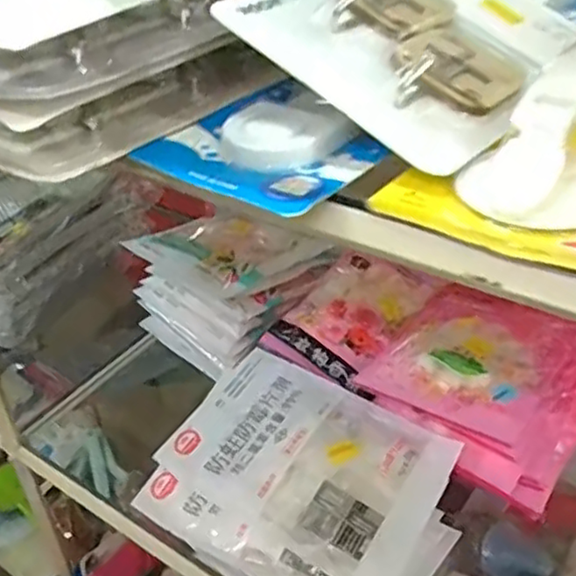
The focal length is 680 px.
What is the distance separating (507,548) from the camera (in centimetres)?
71.0

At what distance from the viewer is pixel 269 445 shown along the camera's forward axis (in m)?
0.501

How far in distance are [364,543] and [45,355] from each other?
1.964ft

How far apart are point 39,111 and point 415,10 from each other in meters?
0.180

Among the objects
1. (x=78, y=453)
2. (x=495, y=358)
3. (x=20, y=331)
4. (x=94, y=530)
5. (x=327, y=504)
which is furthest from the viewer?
(x=78, y=453)

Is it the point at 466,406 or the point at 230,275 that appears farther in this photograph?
the point at 230,275

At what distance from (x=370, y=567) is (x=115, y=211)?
0.498m

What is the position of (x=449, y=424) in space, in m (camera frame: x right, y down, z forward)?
(0.117, 0.100, 0.502)

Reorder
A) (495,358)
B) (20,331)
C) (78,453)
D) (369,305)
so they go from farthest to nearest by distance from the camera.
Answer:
(78,453)
(20,331)
(369,305)
(495,358)

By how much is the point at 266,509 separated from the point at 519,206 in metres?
0.314

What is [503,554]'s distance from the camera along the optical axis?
0.710 m

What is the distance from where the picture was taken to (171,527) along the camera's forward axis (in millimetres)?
491

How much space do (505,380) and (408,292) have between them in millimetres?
141

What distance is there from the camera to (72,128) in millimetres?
313

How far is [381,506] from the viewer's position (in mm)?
469

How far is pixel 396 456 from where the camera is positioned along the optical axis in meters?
0.500

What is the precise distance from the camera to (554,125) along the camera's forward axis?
0.769 feet

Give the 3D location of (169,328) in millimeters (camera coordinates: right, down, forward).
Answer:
(-125, 43, 715)

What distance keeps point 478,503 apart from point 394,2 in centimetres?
62.8

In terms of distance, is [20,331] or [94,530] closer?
[20,331]

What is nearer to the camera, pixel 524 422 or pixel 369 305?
pixel 524 422

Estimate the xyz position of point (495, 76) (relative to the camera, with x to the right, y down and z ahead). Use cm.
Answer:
(8.9, -9.1, 29.9)

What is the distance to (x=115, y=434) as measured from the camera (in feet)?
3.281
